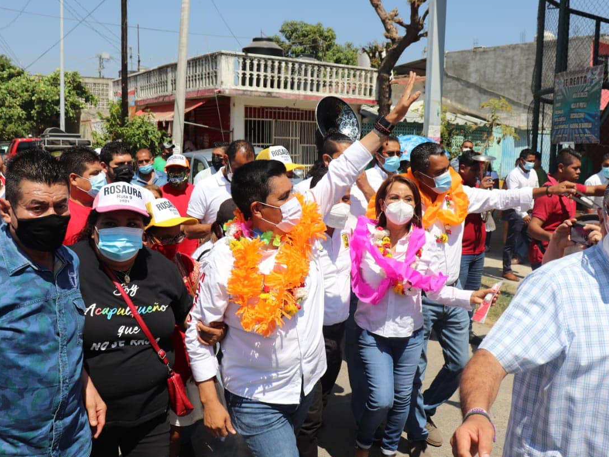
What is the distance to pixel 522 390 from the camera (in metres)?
2.19

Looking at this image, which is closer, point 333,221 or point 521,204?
point 333,221

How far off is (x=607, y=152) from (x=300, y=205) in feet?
39.8

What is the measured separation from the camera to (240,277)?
8.83ft

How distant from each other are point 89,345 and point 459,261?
272cm

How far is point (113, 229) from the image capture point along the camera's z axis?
9.10ft

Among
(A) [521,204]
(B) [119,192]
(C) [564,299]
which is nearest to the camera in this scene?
(C) [564,299]

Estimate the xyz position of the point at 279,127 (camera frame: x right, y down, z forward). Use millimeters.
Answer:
(-910, -3631, 21248)

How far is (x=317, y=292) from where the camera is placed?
9.66ft

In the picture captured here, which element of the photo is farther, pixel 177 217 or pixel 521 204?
pixel 521 204

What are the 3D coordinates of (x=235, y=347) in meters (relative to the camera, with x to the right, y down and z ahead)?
(-0.33, 0.56, 2.78)

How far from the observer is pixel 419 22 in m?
16.9

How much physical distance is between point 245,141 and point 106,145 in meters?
1.32

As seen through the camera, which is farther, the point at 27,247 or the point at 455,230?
the point at 455,230

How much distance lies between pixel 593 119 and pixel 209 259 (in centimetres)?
921

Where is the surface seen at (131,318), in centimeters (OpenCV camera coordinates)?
(-80, 42, 276)

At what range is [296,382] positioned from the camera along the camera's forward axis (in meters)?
2.75

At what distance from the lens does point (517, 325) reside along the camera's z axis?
2.06 metres

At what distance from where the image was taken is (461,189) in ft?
15.1

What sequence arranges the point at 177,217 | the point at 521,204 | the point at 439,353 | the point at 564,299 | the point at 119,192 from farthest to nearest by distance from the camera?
the point at 439,353 → the point at 521,204 → the point at 177,217 → the point at 119,192 → the point at 564,299

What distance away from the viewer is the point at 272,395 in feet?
8.85

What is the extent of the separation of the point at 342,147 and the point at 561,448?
3.20 m

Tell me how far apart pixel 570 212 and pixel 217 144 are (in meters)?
5.16
